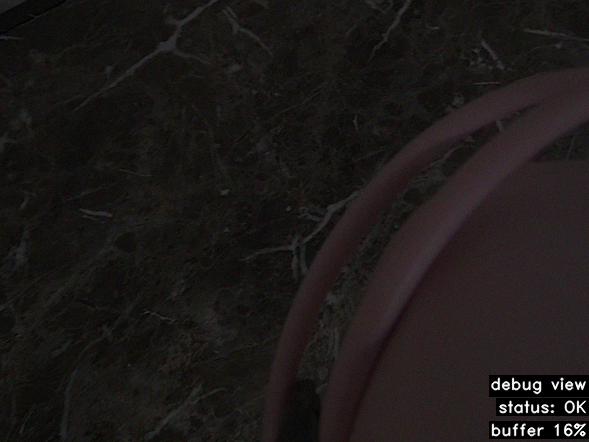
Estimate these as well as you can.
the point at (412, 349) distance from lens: 0.068 meters
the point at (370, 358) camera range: 0.073 meters
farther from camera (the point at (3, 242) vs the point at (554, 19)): the point at (554, 19)
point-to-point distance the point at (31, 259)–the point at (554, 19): 0.557 meters
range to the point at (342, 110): 0.416 meters
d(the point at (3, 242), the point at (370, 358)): 0.384 meters
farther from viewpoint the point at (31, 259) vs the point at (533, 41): the point at (533, 41)
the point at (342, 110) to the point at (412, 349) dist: 0.368 meters
